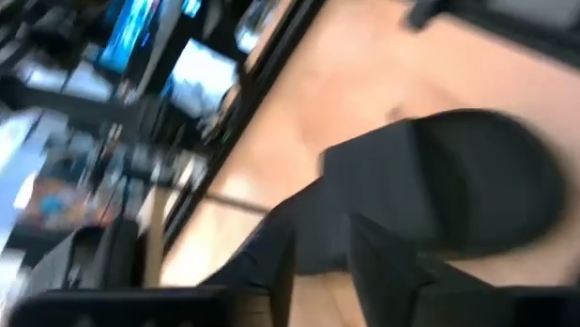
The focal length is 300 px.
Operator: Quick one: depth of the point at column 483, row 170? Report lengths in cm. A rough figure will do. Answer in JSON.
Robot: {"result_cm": 16}
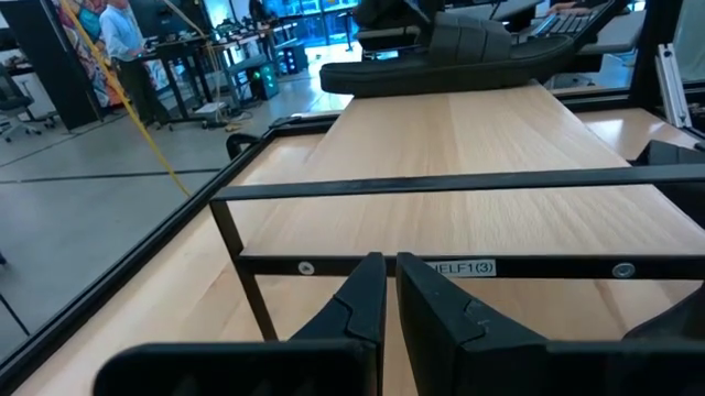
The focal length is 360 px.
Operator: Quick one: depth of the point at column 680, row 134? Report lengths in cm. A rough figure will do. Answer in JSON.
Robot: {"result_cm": 53}
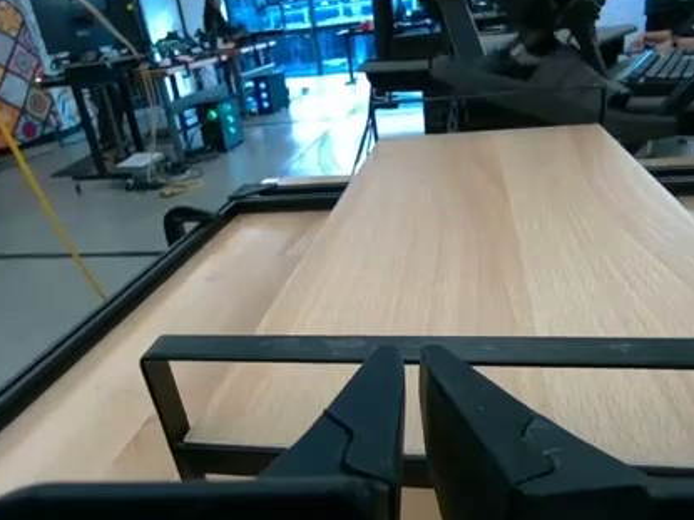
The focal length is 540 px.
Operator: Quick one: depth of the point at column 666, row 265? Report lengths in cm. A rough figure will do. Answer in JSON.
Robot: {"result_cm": 22}
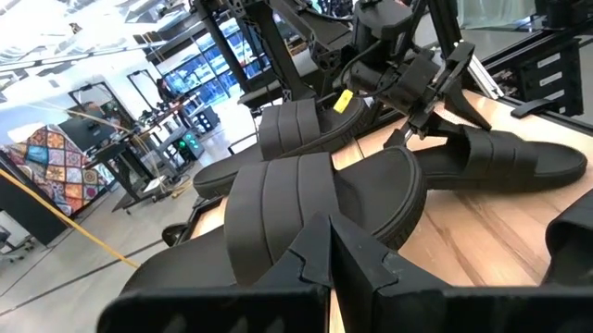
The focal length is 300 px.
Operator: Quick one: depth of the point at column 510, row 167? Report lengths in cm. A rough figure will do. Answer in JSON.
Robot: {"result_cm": 35}
